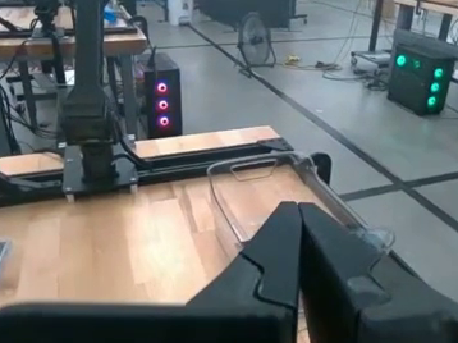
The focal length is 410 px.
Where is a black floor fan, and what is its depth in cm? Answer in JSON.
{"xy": [255, 47], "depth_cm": 463.4}
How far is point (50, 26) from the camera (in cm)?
185.7
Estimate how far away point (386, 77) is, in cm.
435.4
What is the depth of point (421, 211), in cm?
230.5
